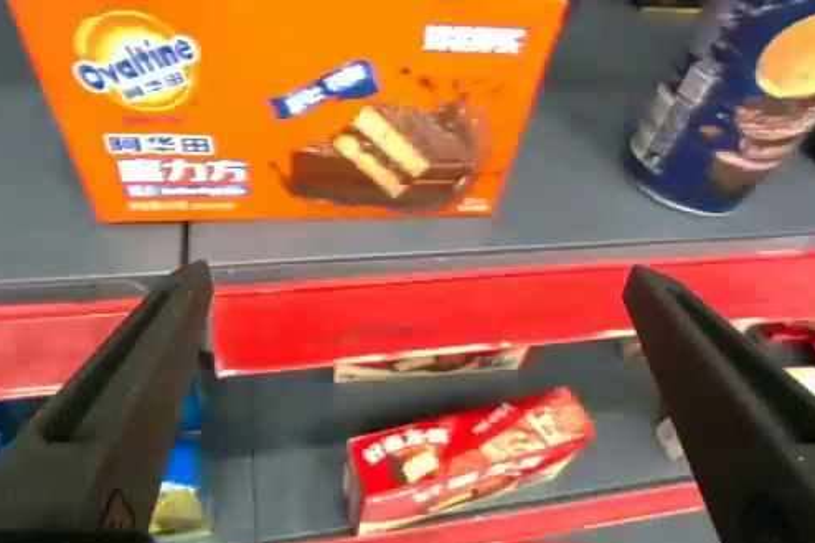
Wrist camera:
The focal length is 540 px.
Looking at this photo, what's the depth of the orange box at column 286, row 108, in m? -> 0.203 meters
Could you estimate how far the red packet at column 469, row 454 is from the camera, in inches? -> 19.8 inches
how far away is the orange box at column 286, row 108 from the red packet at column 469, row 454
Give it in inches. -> 15.3 inches
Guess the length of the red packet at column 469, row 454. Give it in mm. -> 236 millimeters
